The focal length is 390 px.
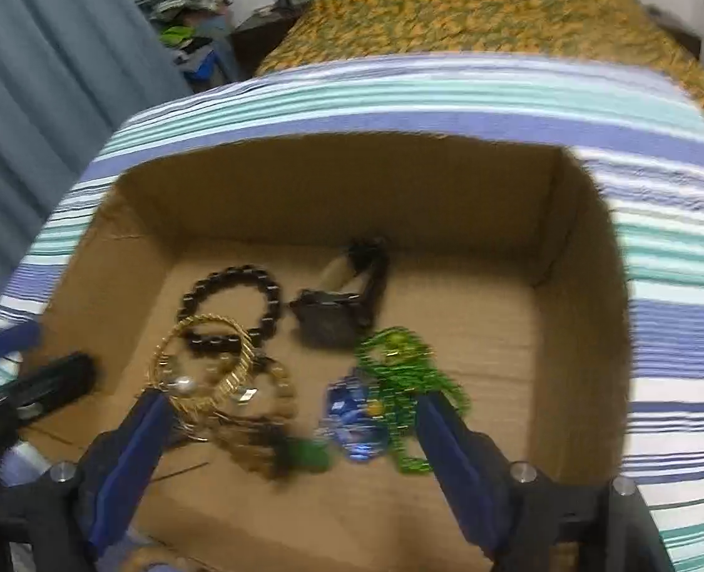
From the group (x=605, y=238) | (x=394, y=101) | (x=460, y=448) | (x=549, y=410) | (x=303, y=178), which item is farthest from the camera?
(x=394, y=101)

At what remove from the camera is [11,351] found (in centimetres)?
15.5

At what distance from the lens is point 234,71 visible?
1.938 metres

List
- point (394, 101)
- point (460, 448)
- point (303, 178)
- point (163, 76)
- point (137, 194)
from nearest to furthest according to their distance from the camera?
point (460, 448) < point (303, 178) < point (137, 194) < point (394, 101) < point (163, 76)

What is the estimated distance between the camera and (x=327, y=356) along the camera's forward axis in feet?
0.744

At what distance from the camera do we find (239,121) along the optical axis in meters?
0.423

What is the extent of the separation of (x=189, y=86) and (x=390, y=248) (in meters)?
1.933

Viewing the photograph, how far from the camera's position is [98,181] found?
444mm

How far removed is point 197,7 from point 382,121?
2.039 meters

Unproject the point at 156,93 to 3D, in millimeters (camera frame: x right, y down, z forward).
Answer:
(-876, -912, 1462)

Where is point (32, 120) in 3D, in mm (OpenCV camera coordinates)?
(-1164, -641, 968)

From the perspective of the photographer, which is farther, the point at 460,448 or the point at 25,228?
the point at 25,228

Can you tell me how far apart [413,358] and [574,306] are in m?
0.087

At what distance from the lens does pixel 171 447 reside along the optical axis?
208mm

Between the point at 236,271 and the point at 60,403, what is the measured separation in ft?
0.548

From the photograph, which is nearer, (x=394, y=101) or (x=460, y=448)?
(x=460, y=448)

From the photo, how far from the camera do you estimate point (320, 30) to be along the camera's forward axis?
135.4 cm

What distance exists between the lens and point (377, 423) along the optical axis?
188mm

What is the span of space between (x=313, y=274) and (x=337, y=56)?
3.953 ft

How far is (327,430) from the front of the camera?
0.199 m

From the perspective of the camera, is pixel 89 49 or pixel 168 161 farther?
pixel 89 49

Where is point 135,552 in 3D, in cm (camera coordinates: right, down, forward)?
(-12.2, 16.3, 16.2)

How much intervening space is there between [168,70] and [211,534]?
193.4 cm
